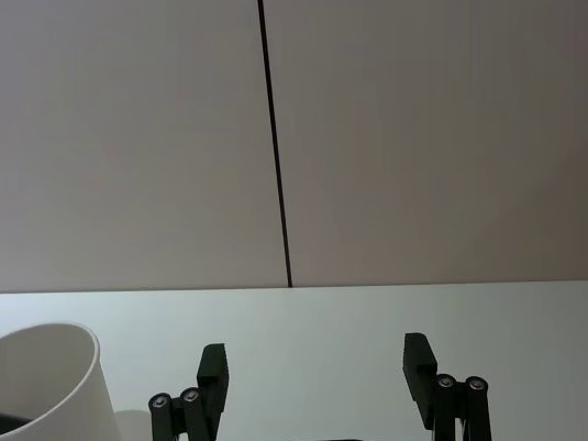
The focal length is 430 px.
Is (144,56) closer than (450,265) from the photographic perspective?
Yes

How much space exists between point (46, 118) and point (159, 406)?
1.207ft

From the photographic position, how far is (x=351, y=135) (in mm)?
398

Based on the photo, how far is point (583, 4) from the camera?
1.080ft

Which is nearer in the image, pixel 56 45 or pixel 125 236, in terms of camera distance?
pixel 56 45

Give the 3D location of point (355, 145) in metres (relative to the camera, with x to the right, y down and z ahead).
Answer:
(0.057, -0.069, 0.402)

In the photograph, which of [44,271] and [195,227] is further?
[44,271]

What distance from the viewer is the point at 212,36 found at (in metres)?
0.366

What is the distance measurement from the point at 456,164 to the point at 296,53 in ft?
0.586

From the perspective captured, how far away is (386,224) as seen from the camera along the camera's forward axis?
44.1cm

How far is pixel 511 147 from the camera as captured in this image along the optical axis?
0.390 metres

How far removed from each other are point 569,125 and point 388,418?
29.7cm

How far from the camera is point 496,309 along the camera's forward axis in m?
0.435

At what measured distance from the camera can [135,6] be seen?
14.14 inches

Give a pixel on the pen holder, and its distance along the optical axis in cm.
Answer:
(33, 400), 29.4 cm

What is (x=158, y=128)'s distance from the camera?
41.0 cm

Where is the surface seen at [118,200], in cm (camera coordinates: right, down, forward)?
(-18.2, -2.0, 45.2)

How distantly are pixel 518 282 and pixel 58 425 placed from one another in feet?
1.446
